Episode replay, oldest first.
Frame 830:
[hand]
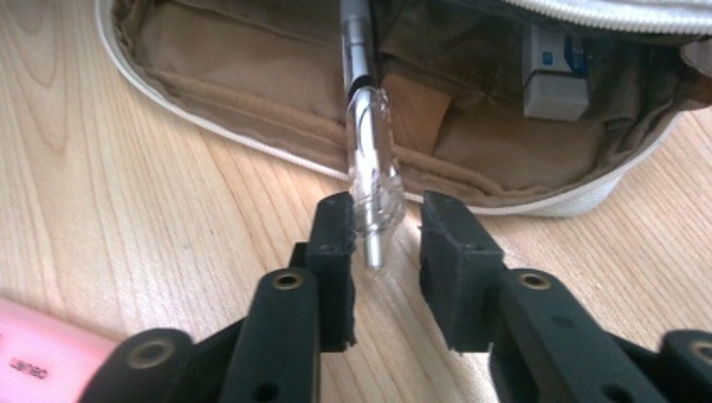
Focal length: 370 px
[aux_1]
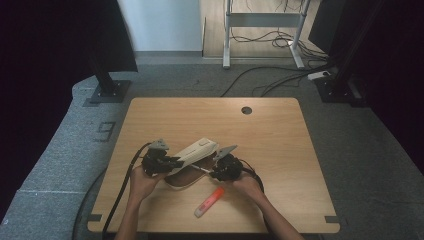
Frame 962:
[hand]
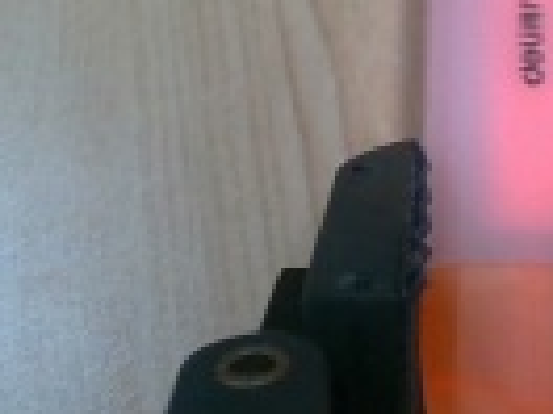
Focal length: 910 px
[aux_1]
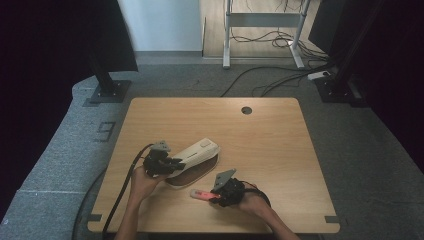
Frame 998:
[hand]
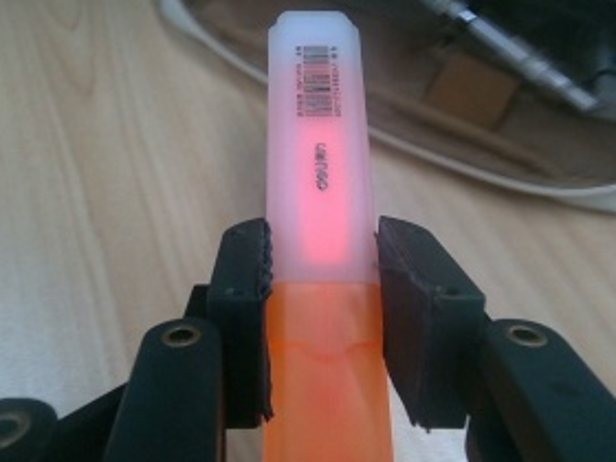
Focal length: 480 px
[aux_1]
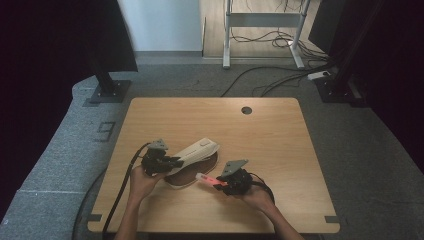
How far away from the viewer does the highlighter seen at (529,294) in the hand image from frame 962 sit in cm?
7.9 cm
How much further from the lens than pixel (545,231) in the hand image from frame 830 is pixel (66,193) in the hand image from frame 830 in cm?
2.1 cm
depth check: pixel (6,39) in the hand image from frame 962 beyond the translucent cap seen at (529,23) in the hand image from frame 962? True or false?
true
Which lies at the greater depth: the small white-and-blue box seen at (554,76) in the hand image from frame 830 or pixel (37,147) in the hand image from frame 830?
pixel (37,147) in the hand image from frame 830
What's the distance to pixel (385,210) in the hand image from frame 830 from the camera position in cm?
9.3 cm
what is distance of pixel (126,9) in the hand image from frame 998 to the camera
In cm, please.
20.2 cm
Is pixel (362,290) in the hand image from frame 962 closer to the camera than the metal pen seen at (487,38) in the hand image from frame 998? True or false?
true
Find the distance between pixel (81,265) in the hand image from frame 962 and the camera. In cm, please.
12.3 cm
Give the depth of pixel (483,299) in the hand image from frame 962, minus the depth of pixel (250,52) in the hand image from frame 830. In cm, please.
-7.0 cm
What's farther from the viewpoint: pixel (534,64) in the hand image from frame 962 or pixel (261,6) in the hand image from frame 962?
pixel (261,6) in the hand image from frame 962
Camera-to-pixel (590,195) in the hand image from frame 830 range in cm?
11.2 cm
